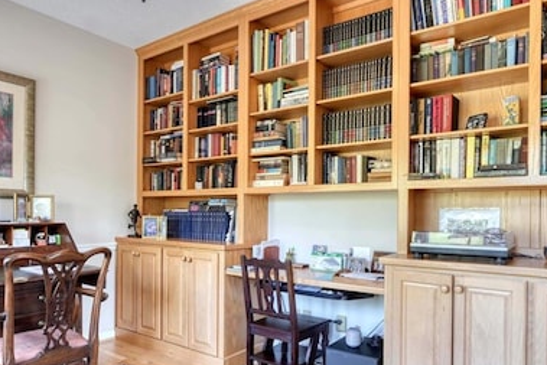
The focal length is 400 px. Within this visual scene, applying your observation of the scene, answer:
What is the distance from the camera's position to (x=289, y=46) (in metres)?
3.02

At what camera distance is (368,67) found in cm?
265

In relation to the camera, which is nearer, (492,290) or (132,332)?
(492,290)

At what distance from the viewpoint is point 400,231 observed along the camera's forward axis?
234cm

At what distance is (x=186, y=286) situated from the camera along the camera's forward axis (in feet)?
10.2

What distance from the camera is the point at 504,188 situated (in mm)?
2246

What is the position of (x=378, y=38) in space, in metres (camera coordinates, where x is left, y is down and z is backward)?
(-0.68, -0.91, -2.60)

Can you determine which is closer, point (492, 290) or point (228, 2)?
point (492, 290)

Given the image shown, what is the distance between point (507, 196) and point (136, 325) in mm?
3107

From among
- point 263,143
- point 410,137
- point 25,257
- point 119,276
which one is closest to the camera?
point 25,257

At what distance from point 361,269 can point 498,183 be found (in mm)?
1053

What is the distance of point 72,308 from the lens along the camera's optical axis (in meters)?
2.06

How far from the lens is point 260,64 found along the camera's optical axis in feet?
10.3

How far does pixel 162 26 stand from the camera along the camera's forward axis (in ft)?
11.8

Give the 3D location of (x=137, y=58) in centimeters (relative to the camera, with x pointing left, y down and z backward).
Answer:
(133, -121, -413)

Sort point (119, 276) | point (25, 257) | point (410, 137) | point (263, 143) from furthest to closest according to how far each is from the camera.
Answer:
point (119, 276)
point (263, 143)
point (410, 137)
point (25, 257)

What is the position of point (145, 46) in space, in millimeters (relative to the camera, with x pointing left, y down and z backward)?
(1235, -1291, -4044)

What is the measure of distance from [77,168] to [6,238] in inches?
34.2

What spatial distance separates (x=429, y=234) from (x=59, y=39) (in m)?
3.33

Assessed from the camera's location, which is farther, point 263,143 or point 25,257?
point 263,143

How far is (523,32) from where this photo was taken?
227cm

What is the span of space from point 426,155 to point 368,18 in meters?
0.99

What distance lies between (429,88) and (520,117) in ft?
1.76
